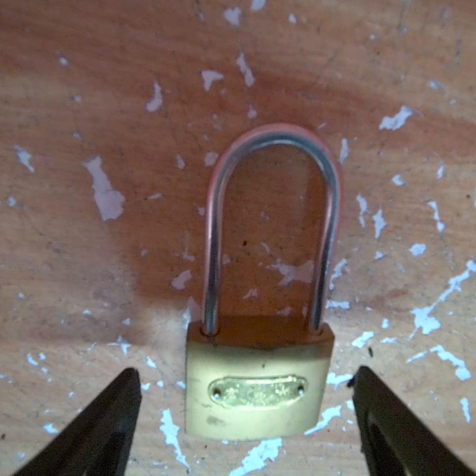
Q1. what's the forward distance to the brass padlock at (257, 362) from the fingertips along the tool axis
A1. approximately 0.6 centimetres

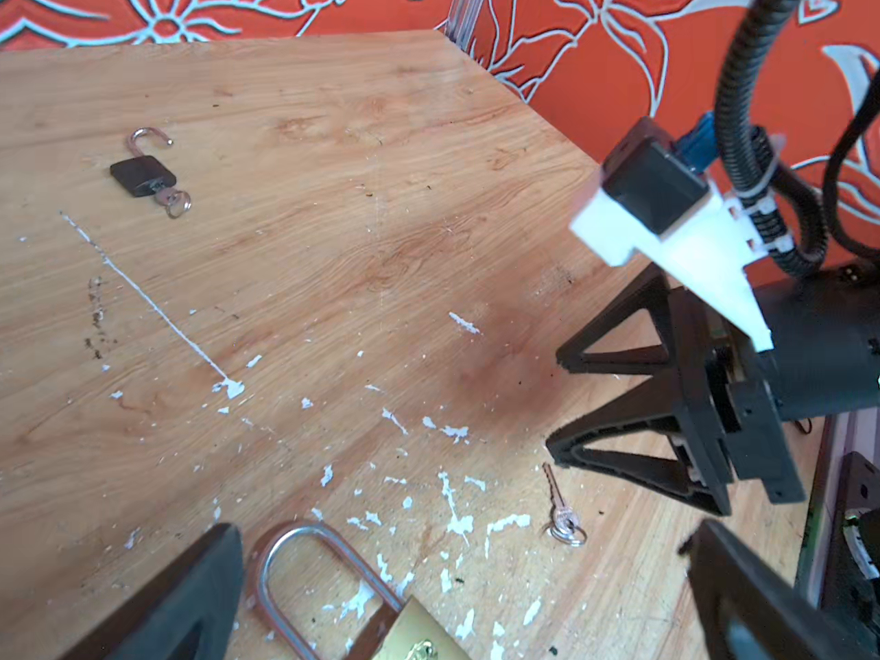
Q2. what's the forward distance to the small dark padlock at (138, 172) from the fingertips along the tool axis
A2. approximately 28.4 centimetres

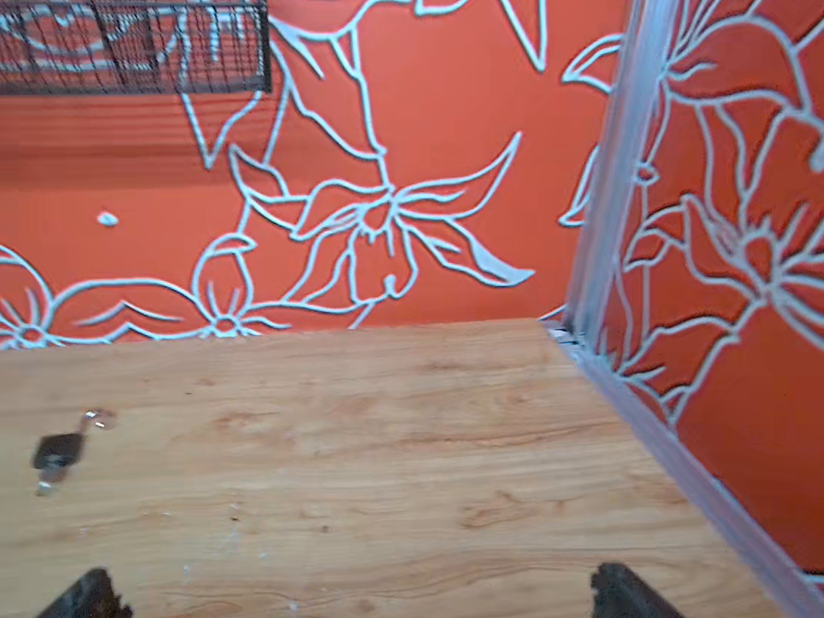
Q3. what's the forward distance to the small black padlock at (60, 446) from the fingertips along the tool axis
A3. approximately 27.0 centimetres

